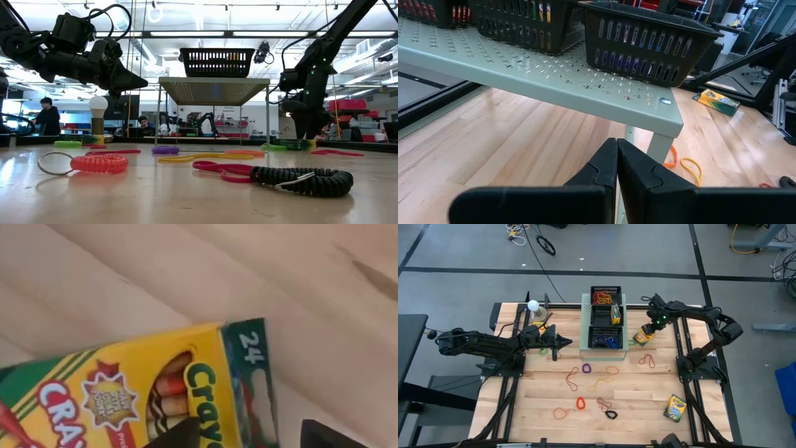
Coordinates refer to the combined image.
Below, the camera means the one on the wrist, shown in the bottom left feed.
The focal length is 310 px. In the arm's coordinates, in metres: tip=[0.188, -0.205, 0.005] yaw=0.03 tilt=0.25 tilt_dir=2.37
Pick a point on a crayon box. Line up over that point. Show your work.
Crayon box: pixel (131, 428)
Going straight down, the gripper lands at: (258, 418)
Gap right in the image ≈ -0.045 m
Gap up in the image ≈ 0.000 m
Image right, in the arm's axes = (cos(yaw), sin(yaw)) = (cos(0.03), sin(0.03)) = (1.000, 0.030)
Image up, in the arm's axes = (-sin(yaw), cos(yaw)) = (-0.030, 1.000)
Move = gap right * image right + gap up * image up = -0.045 * (1.000, 0.030) + 0.000 * (-0.030, 1.000) = (-0.045, -0.001) m
Target = tip + move = (0.188, -0.205) + (-0.045, -0.001) = (0.143, -0.206) m
Distance to move = sqrt((-0.045)^2 + (-0.001)^2) = 0.045 m
Lined up before moving (within 0.02 m)? 0.045 >= 0.02, so no
